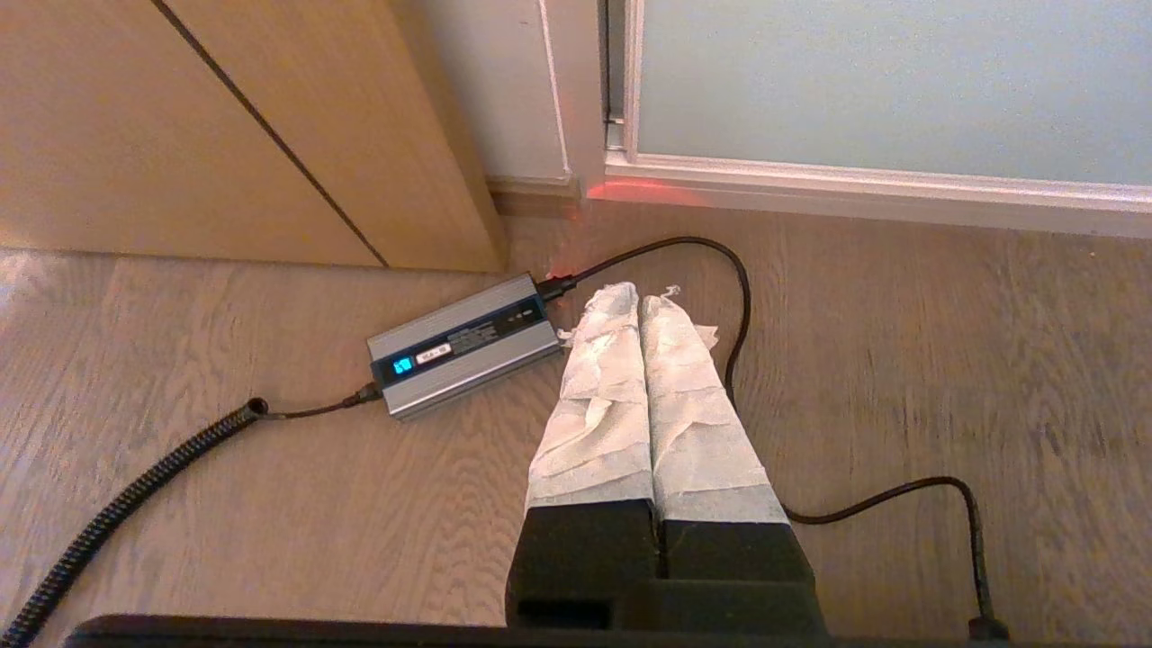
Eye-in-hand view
sensor-to-sliding wardrobe door distance - 60.3 cm
grip width for the silver charger box - 10.7 cm
length estimate for the silver charger box - 22.3 cm
the silver charger box distance to camera - 71.7 cm
depth to the brown wood-grain panel - 52.1 cm
